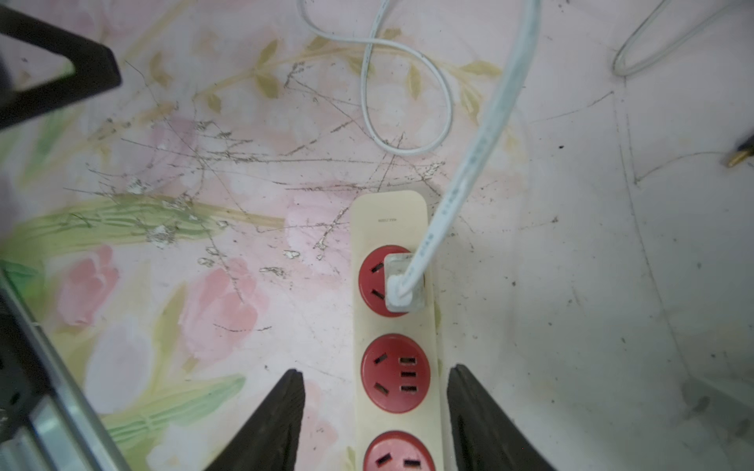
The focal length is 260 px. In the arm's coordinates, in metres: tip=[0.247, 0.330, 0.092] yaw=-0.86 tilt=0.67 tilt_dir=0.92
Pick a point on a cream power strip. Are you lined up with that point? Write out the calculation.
Cream power strip: pixel (399, 426)
Spot straight below the gripper: (389, 349)
Gap right in the image ≈ 0.005 m
Gap up in the image ≈ -0.036 m
Image right, in the arm's axes = (cos(yaw), sin(yaw)) = (cos(-0.86), sin(-0.86)) = (0.652, -0.758)
Image up, in the arm's axes = (-sin(yaw), cos(yaw)) = (0.758, 0.652)
Move = gap right × image right + gap up × image up = 0.005 × (0.652, -0.758) + (-0.036) × (0.758, 0.652) = (-0.024, -0.027) m
Target = tip + move = (0.247, 0.330) + (-0.024, -0.027) = (0.223, 0.303) m
Length of the move = √((-0.024)² + (-0.027)²) = 0.036 m
Lined up (within 0.02 m)? 0.036 ≥ 0.02, so no
